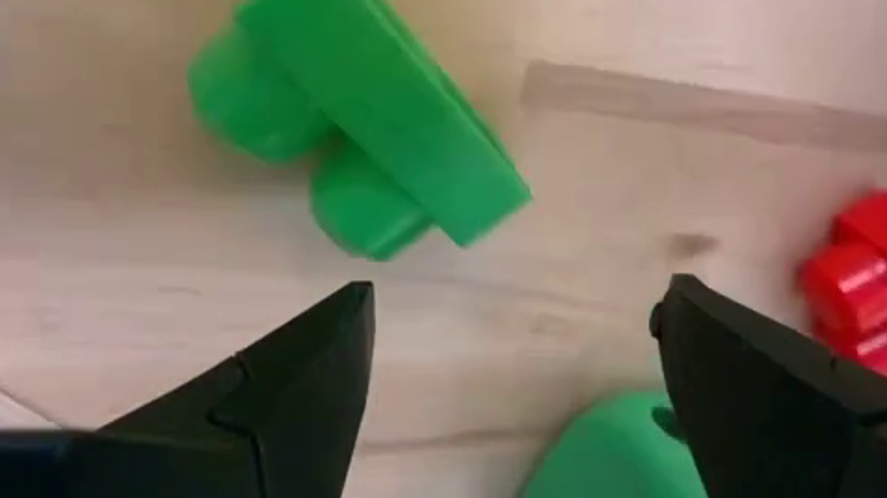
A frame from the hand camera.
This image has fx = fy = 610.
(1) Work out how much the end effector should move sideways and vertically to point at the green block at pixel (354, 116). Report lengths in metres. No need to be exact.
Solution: 0.03 left / 0.03 up
